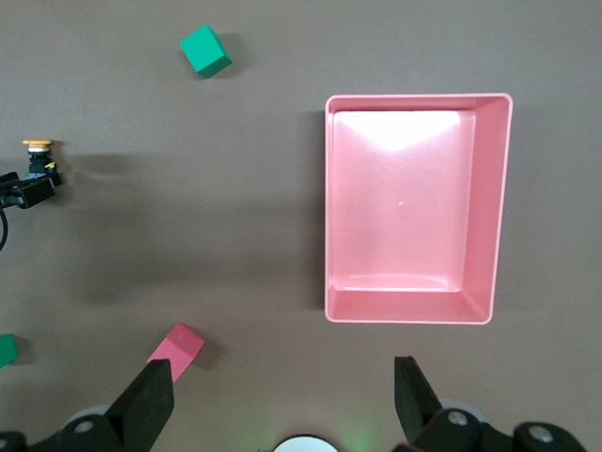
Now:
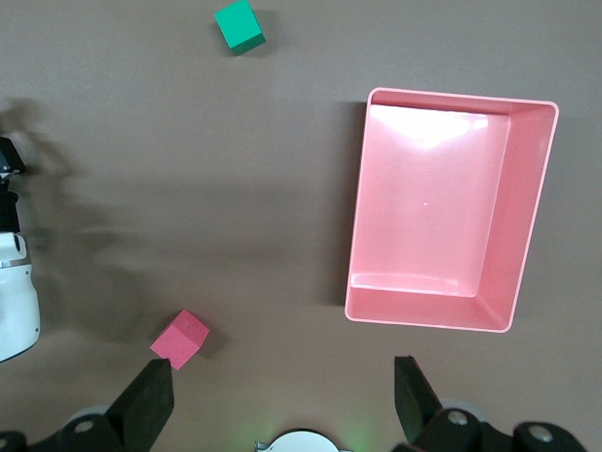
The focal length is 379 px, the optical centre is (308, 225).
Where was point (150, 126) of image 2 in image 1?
[133, 151]
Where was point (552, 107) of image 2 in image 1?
[506, 99]
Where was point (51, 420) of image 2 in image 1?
hidden
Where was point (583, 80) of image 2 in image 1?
[543, 69]
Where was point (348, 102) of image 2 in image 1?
[315, 112]
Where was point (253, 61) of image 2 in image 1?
[222, 81]
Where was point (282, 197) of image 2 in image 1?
[261, 208]
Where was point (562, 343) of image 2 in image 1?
[554, 332]
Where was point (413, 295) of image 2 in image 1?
[397, 294]
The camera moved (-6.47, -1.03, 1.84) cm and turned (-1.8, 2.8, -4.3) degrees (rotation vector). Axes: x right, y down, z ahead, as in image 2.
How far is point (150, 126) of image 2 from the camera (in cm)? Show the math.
In image 1: (133, 151)
Lens distortion: small
With the camera's turn undone = (133, 151) rotated by (1.8, -2.8, 4.3) degrees = (115, 123)
Disparity in x = 115 - 150 = -35 px
Pixels from centre = 115 - 308 = -193 px
Depth = (focal length × move right - pixels from centre × move ahead) / disparity = (379 × (-6.47) - (-193) × 1.84) / (-35) = (-2452.13 - (-355.12)) / (-35) = -2097.01 / (-35) = 59.9 cm
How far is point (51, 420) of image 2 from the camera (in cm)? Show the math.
In image 1: hidden, so can't triangulate
Estimated depth ≈ 73.2 cm
